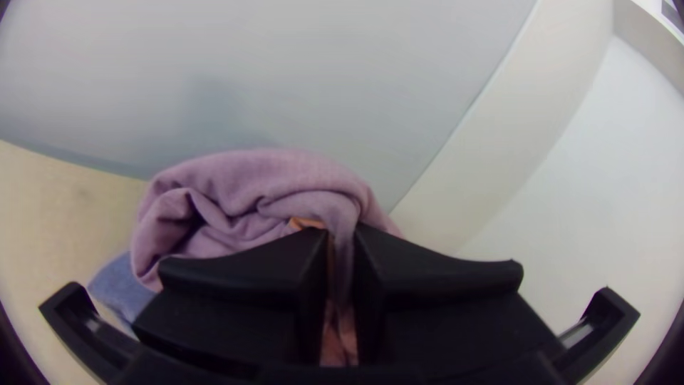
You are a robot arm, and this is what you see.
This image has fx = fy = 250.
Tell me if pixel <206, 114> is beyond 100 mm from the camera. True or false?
true
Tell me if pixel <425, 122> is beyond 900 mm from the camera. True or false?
false
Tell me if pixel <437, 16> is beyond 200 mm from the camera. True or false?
true
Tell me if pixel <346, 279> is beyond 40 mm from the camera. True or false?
true
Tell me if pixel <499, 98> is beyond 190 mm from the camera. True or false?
true
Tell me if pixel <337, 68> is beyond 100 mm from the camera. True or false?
true
